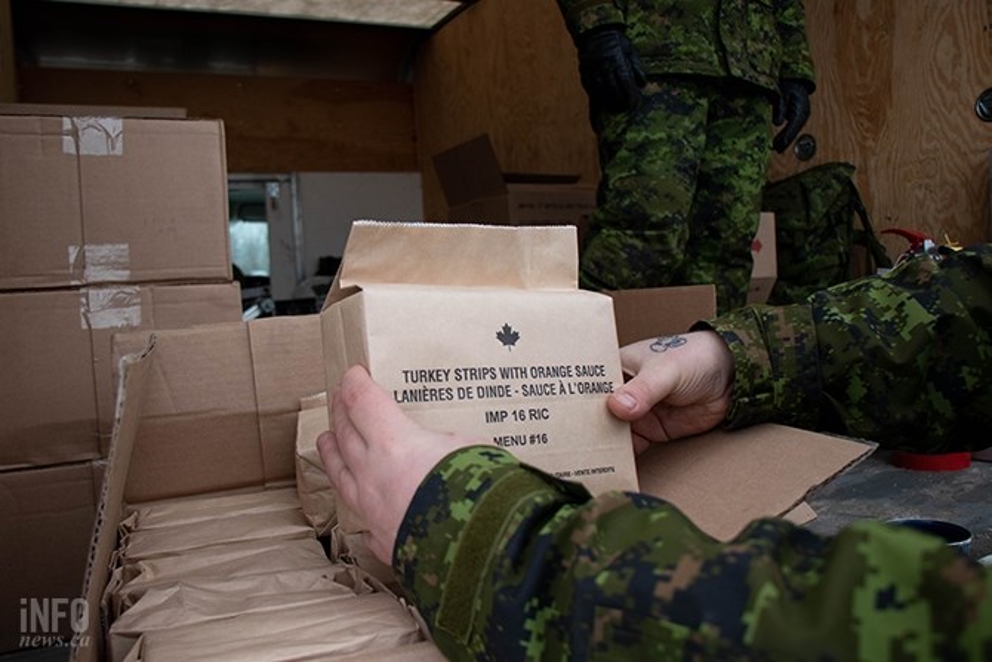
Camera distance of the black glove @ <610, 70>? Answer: 2.65 meters
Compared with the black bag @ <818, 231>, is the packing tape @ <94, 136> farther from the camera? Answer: no
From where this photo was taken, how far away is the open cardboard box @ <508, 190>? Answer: 3.34 meters
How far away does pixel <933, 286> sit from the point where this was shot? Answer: 1.56 meters
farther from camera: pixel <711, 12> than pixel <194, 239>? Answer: yes
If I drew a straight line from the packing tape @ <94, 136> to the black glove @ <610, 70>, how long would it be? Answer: 1.09 meters
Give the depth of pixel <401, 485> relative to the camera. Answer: 1.27 meters
